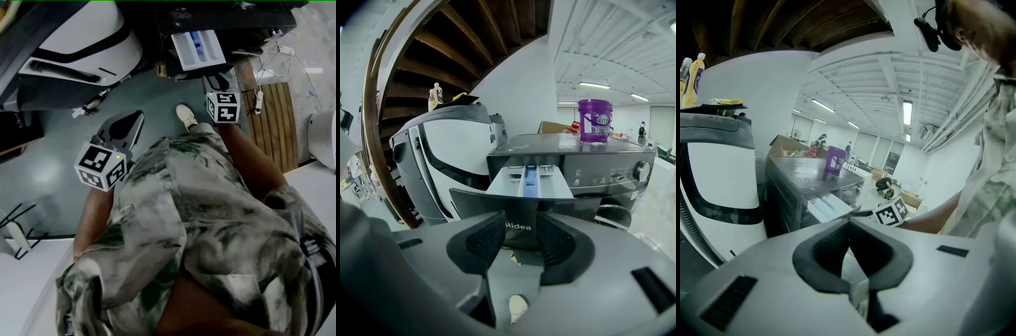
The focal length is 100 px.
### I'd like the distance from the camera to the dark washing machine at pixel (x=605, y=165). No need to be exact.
7 in

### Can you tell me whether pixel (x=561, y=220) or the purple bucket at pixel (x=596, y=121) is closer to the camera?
pixel (x=561, y=220)

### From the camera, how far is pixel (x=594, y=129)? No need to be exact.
12 in

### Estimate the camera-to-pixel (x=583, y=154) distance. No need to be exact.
8 in

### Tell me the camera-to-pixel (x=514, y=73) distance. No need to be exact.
48 in

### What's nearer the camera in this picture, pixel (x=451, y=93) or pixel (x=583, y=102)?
pixel (x=583, y=102)

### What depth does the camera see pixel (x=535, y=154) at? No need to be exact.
9 in

